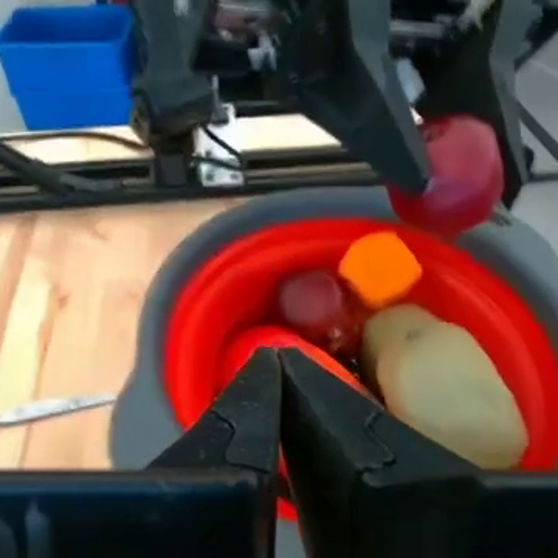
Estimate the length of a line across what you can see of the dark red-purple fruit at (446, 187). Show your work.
Physical span: about 4.4 cm
Opposite edges: (424, 226), (486, 122)
Span in the image = sqrt((486 - 424)^2 + (226 - 122)^2) = 121 px
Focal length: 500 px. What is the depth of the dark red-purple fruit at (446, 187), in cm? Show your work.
Depth = focal length * physical span / span in the image = 500 * 4.4 / 121 = 18.2 cm
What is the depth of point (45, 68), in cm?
205.6
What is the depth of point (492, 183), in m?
0.185
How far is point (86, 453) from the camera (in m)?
0.412
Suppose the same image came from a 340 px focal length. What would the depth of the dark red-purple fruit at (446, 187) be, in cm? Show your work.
Depth = focal length * physical span / span in the image = 340 * 4.4 / 121 = 12.4 cm
